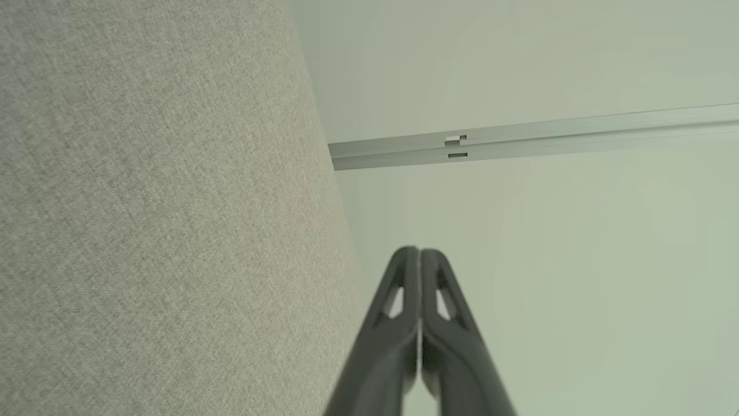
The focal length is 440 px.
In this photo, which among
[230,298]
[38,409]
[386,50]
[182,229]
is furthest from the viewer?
[386,50]

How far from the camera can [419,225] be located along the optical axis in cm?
86.9

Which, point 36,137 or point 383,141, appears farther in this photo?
point 383,141

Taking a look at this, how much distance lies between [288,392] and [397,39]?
531 mm

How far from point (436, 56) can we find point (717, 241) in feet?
2.081

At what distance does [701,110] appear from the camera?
2.173ft

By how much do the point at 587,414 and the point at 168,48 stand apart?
1.268m

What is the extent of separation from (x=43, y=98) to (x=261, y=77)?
0.159m

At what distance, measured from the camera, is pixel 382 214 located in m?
0.860

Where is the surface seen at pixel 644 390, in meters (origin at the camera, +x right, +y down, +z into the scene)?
(0.697, 0.461, 1.039)

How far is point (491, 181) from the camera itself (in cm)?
78.3

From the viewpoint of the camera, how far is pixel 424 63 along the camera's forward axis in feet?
2.218

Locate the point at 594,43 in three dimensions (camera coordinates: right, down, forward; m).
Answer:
(0.324, -0.238, 0.631)

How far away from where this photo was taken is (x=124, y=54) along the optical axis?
7.26 inches

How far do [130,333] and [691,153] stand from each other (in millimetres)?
833

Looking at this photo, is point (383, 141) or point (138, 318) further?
point (383, 141)

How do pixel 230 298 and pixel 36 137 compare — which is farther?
pixel 230 298

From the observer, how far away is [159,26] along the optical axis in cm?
20.7

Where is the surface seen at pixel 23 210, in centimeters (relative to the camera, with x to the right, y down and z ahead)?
(-10.8, 0.1, 14.1)

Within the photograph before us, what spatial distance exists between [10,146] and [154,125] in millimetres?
64

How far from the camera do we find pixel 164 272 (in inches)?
7.67

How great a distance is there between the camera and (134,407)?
0.568 ft

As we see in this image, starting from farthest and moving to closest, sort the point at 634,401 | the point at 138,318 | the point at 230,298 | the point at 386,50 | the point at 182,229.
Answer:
the point at 634,401 → the point at 386,50 → the point at 230,298 → the point at 182,229 → the point at 138,318
